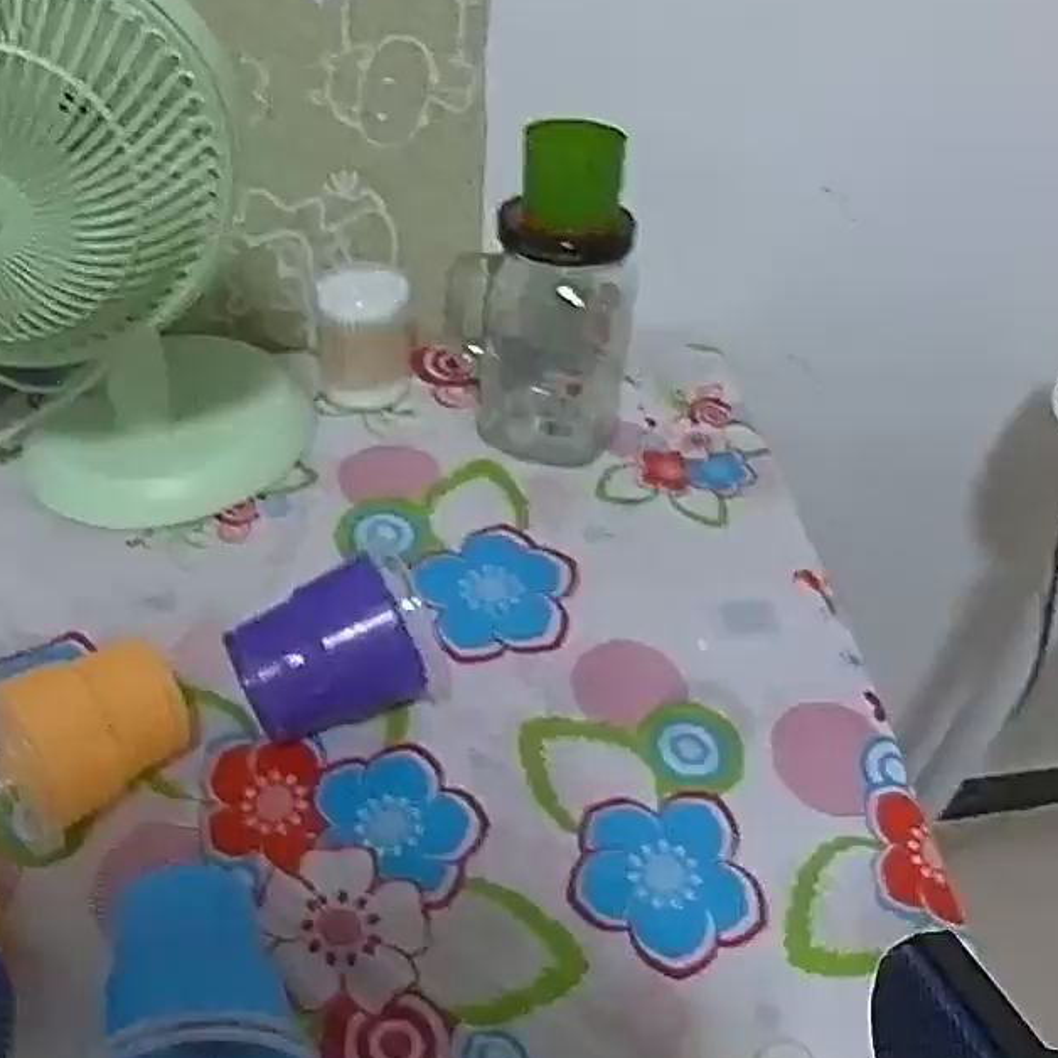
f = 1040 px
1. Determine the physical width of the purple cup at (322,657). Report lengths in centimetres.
7.5 cm
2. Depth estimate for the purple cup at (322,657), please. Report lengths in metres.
0.415 m
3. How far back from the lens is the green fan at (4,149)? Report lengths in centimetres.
34.5 cm
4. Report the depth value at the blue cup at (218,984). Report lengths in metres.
0.306 m
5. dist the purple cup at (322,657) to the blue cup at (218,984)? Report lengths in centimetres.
14.9 cm
